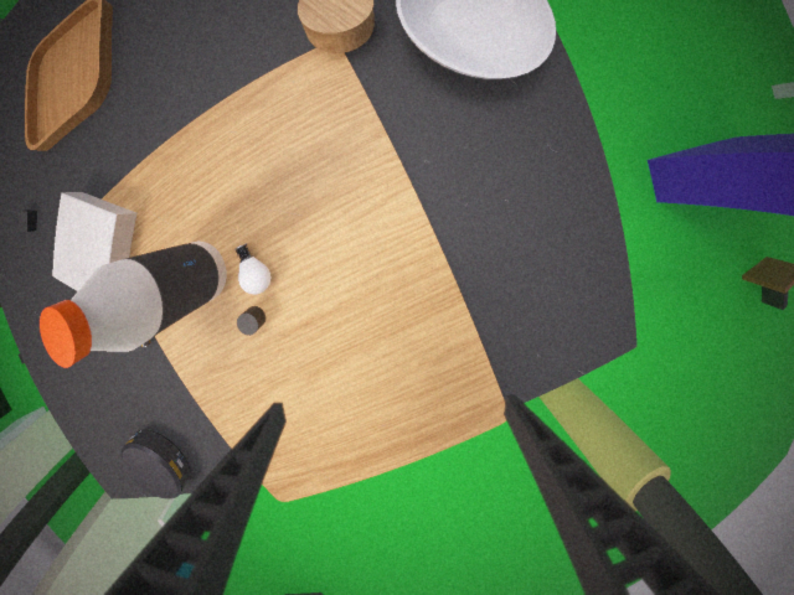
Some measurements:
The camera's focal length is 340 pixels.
Query: What move in the plane normal to the approach direction makes the tool tip face the tray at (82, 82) head-on?
a) right 32.3 cm / up 21.7 cm
b) right 32.3 cm / down 21.7 cm
c) left 32.3 cm / down 21.7 cm
d) left 32.3 cm / up 21.7 cm
Result: d) left 32.3 cm / up 21.7 cm
Query: How far off is the bottle from the fingertips in each gripper direction?
a) left 13.6 cm / up 1.3 cm / forward 6.3 cm
b) right 13.6 cm / up 1.3 cm / forward 6.3 cm
Result: a) left 13.6 cm / up 1.3 cm / forward 6.3 cm
Query: Straight-line distance, gripper fingertips to the can at (155, 464)?
a) 23.9 cm
b) 73.5 cm
c) 34.8 cm
d) 50.6 cm
Result: c) 34.8 cm
Query: vertical offset, wrist-cam image, gripper line to the box at (89, 237)
a) up 4.7 cm
b) down 4.7 cm
Result: a) up 4.7 cm
Query: Which one is the hand closer to, the cylinder at (336, 22) or the bowl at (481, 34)?
a) the cylinder
b) the bowl
Result: a) the cylinder
Query: need to line up on the bulb, how much each way
a) right 10.2 cm / up 0.7 cm
b) left 10.2 cm / up 0.7 cm
Result: b) left 10.2 cm / up 0.7 cm
Query: For alignment with the box at (89, 237), is a left correction of the hand required?
a) Yes
b) No
Result: a) Yes
Query: What forward distance along the gripper's pointing direction separates the fingertips from the cap?
a) 5.4 cm
b) 3.1 cm
c) 15.9 cm
d) 9.3 cm
Result: c) 15.9 cm
